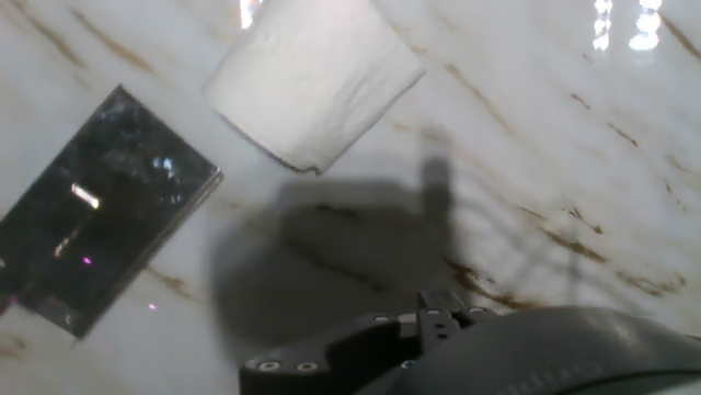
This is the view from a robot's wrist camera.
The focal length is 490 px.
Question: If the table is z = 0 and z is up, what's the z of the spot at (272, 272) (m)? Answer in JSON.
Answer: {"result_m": 0.000}

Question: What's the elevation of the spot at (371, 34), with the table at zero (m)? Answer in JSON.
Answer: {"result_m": 0.085}

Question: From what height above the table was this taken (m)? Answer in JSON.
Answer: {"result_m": 0.408}

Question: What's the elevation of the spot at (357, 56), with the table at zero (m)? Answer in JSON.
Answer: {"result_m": 0.086}

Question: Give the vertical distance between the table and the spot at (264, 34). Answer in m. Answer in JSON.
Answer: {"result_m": 0.085}

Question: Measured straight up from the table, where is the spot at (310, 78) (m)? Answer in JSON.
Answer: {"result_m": 0.090}

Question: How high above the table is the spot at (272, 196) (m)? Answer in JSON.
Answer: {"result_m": 0.000}

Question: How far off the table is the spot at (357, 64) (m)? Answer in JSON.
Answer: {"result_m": 0.084}

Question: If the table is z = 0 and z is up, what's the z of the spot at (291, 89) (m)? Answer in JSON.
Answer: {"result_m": 0.091}

